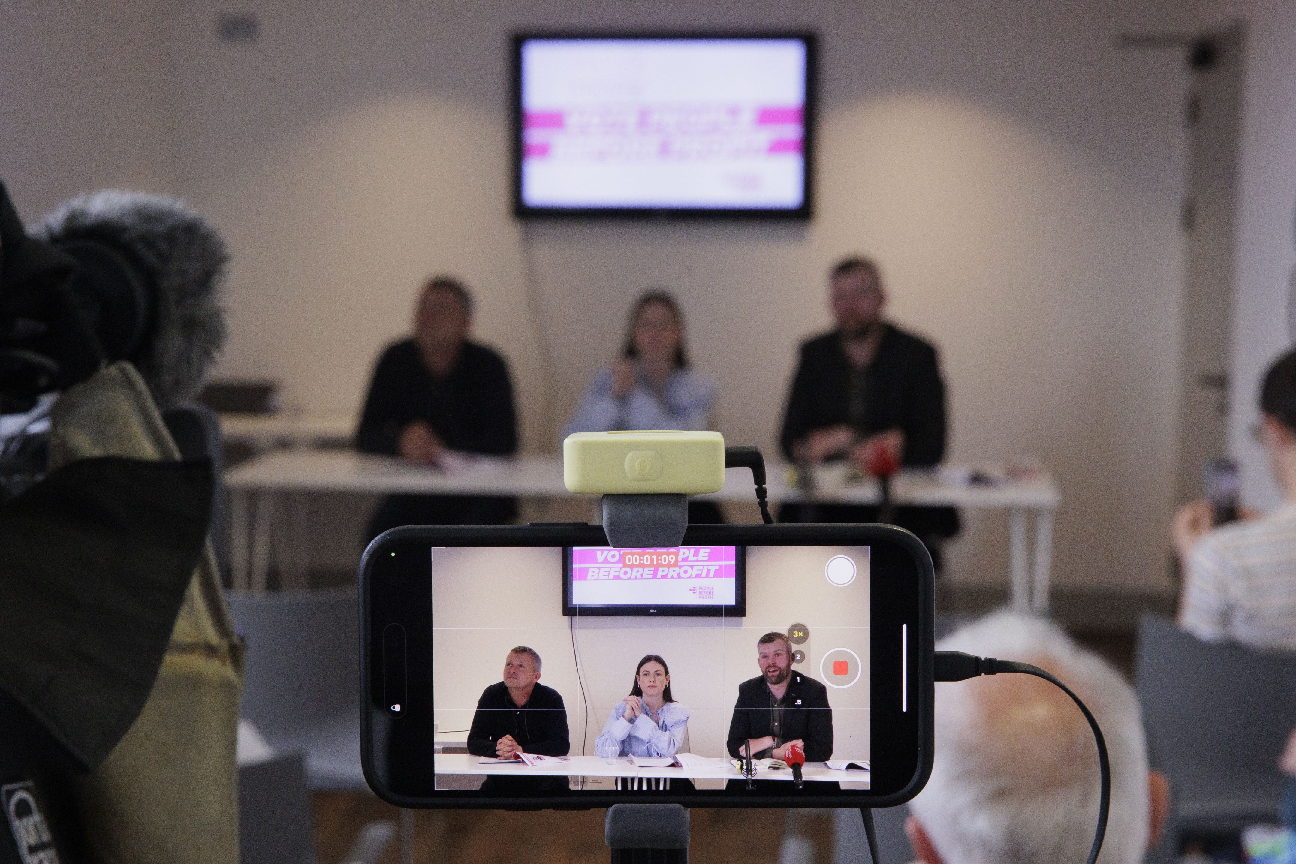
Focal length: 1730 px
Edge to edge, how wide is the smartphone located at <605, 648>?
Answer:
My estimate is 7 centimetres.
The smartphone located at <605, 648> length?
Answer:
Looks like 16 centimetres.
